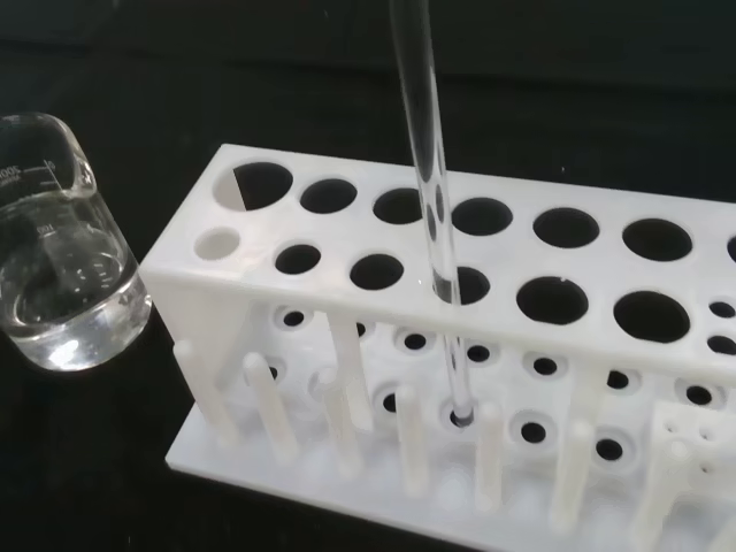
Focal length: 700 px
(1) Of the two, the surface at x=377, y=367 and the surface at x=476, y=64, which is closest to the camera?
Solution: The closer one is the surface at x=377, y=367.
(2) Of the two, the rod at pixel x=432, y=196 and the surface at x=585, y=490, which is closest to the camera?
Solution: The closer one is the rod at pixel x=432, y=196.
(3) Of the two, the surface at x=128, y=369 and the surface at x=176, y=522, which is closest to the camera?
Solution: The closer one is the surface at x=176, y=522.
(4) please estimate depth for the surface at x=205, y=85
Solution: Depth: 48 cm.
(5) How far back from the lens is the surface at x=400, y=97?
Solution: Maybe 45 cm.
